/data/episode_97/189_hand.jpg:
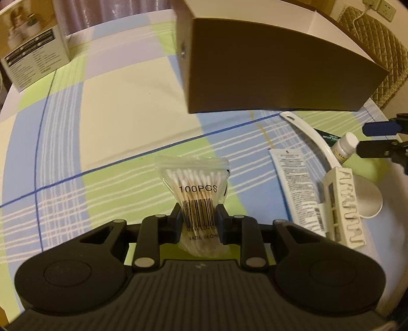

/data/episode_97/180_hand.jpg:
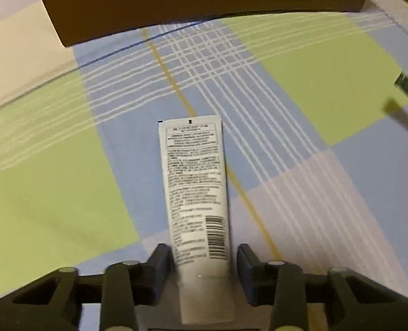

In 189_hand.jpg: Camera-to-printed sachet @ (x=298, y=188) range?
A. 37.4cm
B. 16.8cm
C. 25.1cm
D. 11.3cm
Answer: B
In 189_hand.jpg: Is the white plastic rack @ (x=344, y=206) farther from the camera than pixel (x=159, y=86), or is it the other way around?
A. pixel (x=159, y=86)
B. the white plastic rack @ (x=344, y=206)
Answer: A
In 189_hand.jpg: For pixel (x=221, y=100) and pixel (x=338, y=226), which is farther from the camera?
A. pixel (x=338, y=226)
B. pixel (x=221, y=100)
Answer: B
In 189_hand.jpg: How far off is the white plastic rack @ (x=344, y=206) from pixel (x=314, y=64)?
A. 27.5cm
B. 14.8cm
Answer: B
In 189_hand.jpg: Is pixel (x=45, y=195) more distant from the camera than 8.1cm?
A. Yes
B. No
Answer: A
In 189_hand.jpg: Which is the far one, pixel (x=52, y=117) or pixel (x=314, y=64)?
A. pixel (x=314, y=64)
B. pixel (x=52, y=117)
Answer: B
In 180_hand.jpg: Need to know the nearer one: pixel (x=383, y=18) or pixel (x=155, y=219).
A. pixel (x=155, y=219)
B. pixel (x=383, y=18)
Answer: A
